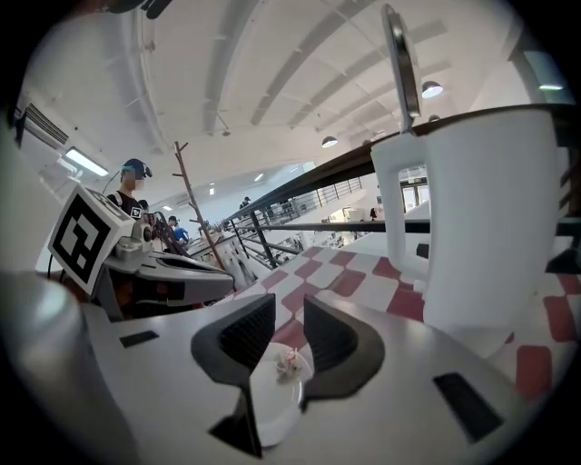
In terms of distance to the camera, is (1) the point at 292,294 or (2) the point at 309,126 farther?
(2) the point at 309,126

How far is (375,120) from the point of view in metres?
4.136

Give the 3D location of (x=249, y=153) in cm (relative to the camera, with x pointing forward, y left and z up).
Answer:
(396.6, 135.3, 243.7)

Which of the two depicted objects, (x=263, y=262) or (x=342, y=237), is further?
(x=342, y=237)

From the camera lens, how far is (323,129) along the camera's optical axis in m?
4.935

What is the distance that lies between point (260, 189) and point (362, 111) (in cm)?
526.5

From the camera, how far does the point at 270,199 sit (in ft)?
2.630

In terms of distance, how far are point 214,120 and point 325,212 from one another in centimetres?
518.6

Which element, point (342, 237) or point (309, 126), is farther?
point (342, 237)

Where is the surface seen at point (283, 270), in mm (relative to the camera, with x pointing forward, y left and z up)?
(444, 25, -135)

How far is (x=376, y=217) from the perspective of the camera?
22.919 ft

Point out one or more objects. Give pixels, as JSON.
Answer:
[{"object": "small pale crumpled tea bag", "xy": [292, 361]}, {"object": "little round white plate", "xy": [275, 407]}]

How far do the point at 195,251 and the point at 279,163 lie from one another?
13.385 ft

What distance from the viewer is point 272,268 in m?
1.368

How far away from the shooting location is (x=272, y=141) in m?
4.267

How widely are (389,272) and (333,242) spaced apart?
20.274ft

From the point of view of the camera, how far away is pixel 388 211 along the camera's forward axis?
0.154 m

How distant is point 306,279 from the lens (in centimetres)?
35.5
